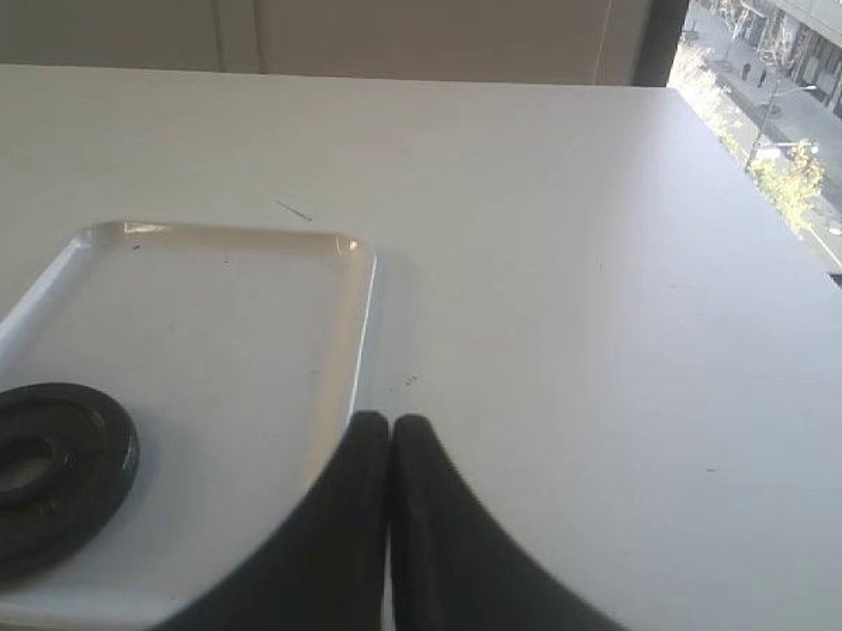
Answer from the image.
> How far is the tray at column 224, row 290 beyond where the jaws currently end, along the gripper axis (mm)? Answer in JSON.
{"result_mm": 280}
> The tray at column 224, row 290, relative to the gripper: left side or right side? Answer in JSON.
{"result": "left"}
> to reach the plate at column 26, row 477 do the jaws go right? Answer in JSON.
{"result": false}
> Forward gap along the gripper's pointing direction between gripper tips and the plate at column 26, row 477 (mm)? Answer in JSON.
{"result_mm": 152}
